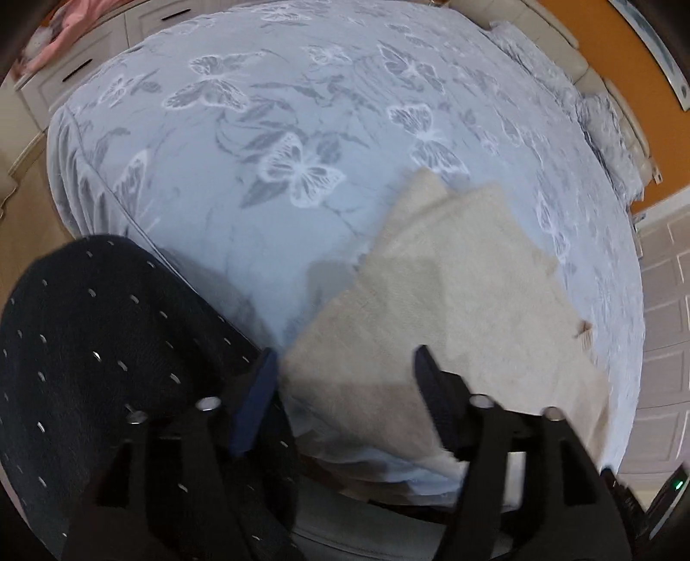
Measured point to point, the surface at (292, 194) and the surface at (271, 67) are 194 mm apart.
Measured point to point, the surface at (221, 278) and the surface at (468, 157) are 313 mm apart.
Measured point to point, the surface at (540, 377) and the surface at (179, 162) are 440 mm apart.
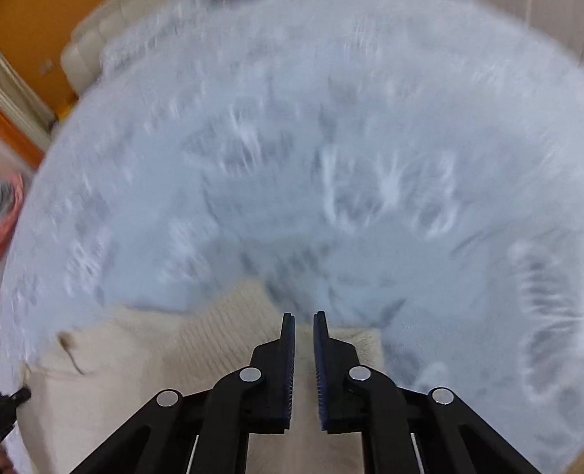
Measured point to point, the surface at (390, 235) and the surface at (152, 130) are 416 mm apart.
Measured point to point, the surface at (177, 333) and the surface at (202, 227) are 97 mm apart.
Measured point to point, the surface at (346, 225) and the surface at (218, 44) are 656 mm apart.
